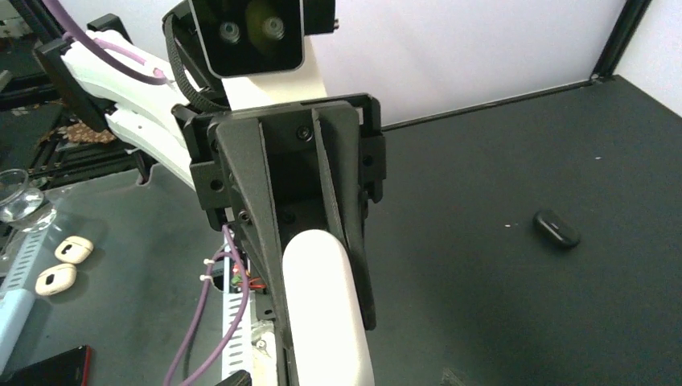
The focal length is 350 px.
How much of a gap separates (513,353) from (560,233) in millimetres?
183

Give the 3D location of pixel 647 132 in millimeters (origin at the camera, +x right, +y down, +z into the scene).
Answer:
(554, -111, 615)

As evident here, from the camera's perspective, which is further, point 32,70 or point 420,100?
point 32,70

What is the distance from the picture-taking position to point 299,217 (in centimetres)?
18.4

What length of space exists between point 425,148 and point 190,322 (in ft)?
1.60

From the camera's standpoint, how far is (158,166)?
28.24 inches

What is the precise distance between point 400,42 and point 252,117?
573 millimetres

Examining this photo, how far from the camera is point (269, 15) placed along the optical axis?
5.50 inches

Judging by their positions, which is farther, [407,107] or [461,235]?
[407,107]

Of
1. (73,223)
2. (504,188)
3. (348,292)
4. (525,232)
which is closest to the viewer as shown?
(348,292)

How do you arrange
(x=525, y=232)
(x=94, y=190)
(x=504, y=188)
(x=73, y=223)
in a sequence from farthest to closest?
(x=94, y=190) > (x=73, y=223) > (x=504, y=188) > (x=525, y=232)

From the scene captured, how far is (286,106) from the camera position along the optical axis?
0.569 ft

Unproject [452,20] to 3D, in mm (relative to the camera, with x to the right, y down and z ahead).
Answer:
(212, -320, 637)

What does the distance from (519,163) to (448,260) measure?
0.24 m

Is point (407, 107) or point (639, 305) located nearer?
point (639, 305)

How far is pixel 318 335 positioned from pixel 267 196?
58mm

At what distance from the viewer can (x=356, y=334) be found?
111mm

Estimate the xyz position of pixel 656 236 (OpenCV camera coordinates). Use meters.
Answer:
(0.450, 0.059, 0.485)

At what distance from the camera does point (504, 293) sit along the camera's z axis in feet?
1.51

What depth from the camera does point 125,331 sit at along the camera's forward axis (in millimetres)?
487

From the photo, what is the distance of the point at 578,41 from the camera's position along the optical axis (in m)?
0.72

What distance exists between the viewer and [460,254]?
505 mm

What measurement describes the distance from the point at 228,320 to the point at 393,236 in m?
0.27
